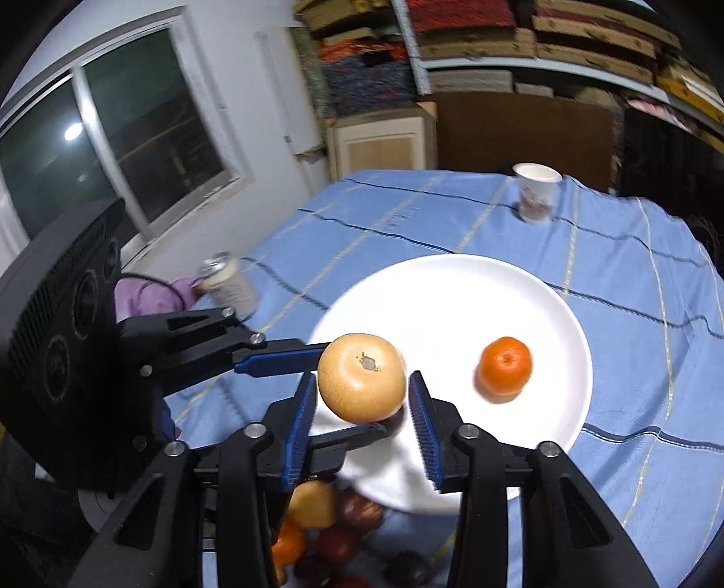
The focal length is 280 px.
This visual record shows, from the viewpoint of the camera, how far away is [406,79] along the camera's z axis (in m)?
1.040

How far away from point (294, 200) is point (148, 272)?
0.885 meters

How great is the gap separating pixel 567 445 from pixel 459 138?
4.243 feet

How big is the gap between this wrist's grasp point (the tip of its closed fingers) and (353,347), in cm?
2.2

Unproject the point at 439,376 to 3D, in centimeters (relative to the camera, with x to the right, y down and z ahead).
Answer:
(6.8, 6.1, 24.0)

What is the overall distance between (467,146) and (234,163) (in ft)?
3.746

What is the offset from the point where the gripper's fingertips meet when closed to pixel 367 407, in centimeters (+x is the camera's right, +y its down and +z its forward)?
(0.0, 0.4, -2.0)

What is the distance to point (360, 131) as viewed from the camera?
126.1cm

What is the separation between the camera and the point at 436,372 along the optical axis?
244 mm

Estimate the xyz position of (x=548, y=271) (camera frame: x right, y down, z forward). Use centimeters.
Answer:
(23.7, -4.8, 30.0)

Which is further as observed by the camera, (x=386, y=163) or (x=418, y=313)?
(x=386, y=163)

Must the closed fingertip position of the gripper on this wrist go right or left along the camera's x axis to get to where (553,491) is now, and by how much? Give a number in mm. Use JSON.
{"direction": "right", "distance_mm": 46}

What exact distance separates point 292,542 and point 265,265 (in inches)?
16.20

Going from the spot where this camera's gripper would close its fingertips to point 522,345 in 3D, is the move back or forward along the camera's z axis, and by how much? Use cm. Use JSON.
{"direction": "forward", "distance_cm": 6.1}

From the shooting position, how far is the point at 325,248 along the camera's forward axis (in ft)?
1.473

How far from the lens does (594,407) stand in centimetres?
17.2

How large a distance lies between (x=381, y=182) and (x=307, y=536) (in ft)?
2.137

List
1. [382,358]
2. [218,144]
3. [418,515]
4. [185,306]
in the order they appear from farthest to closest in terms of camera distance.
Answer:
1. [218,144]
2. [185,306]
3. [418,515]
4. [382,358]

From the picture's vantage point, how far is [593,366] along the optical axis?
0.198 metres

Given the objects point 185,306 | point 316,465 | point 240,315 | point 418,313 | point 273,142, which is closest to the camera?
point 316,465

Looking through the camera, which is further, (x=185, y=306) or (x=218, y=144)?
(x=218, y=144)

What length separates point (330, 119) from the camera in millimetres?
1350

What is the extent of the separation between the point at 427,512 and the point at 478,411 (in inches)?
3.77

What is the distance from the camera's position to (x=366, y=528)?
0.500ft

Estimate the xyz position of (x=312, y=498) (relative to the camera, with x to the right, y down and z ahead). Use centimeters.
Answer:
(-3.7, 13.5, 16.3)

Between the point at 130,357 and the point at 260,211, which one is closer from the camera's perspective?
the point at 130,357

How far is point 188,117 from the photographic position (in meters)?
0.916
